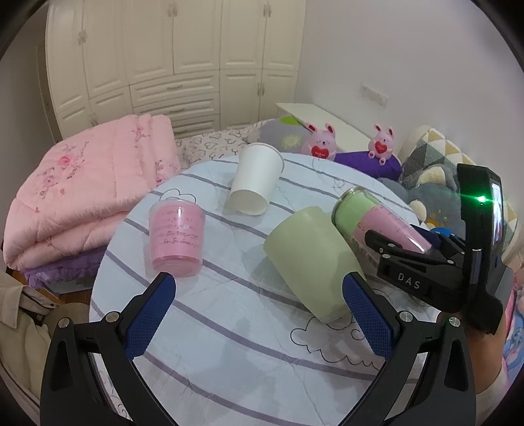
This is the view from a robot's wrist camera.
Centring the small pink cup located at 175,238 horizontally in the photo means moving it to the right.
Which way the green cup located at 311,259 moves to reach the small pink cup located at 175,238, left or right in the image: left.
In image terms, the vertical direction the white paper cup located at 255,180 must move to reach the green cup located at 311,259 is down.
